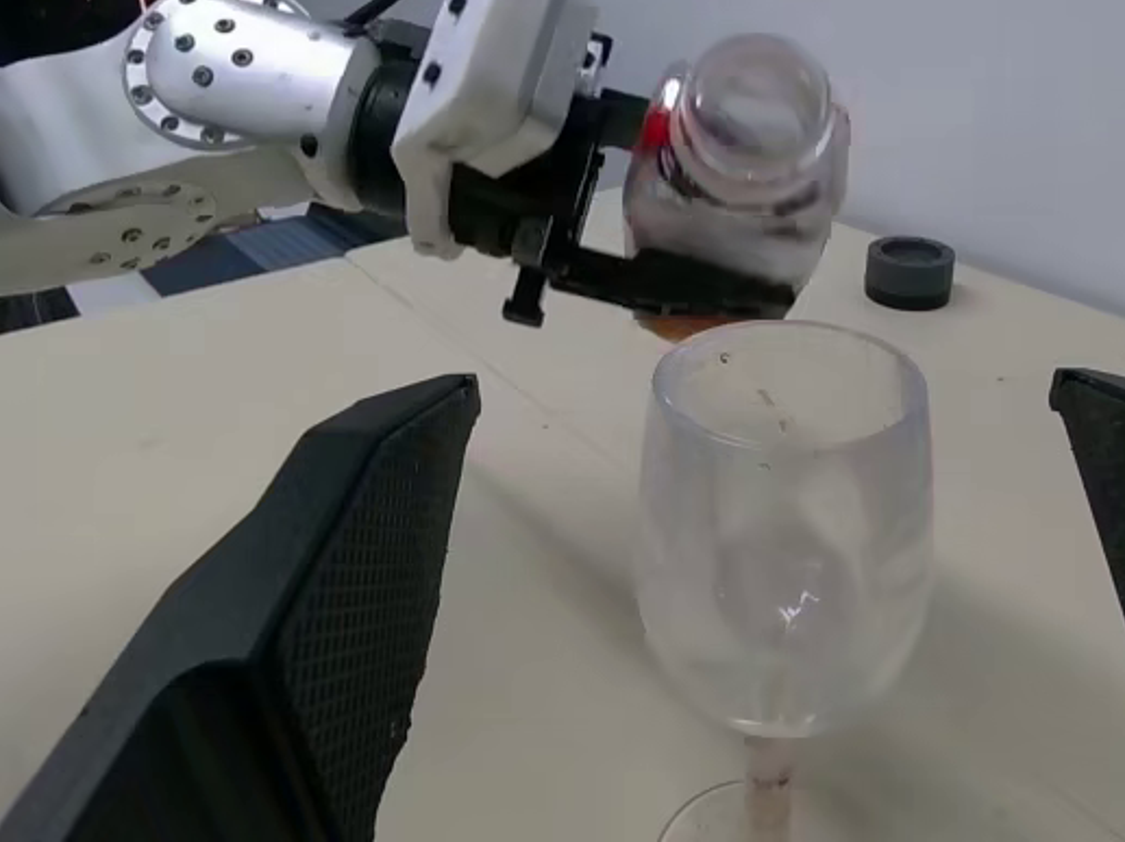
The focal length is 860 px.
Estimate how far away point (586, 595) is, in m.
0.360
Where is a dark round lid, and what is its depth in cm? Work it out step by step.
Position in the image: (910, 266)
Opposite edges: (864, 273), (952, 273)
Size in the image = 952 - 864 = 88 px
Physical size: about 6.2 cm
Distance from the camera = focal length * physical size / size in the image = 860 * 6.2 / 88 = 60.6 cm
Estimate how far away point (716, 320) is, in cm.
25.5
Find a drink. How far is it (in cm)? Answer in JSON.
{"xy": [747, 216], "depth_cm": 23.0}
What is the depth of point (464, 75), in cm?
20.7
